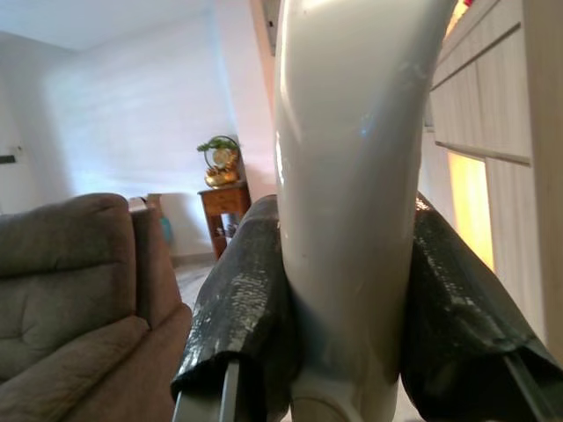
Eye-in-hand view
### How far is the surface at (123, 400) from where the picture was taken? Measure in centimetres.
89.2cm

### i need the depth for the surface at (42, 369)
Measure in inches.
32.6in

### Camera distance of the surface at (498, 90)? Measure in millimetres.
1006mm

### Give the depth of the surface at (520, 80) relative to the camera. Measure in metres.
0.875m

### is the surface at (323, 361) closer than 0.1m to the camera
Yep

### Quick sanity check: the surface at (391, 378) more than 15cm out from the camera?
Nope

